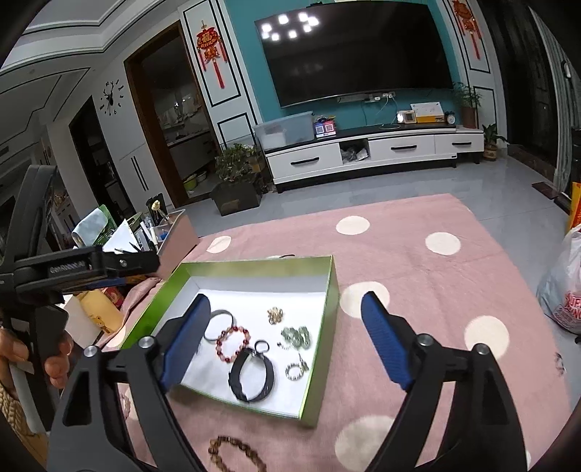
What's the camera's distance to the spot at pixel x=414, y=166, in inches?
64.5 inches
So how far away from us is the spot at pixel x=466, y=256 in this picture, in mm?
288 millimetres
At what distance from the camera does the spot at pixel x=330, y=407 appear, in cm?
18.5 centimetres
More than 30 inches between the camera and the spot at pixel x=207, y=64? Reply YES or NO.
YES
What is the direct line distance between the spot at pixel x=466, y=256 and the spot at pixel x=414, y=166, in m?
1.690 metres
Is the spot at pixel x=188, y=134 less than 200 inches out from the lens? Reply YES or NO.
YES
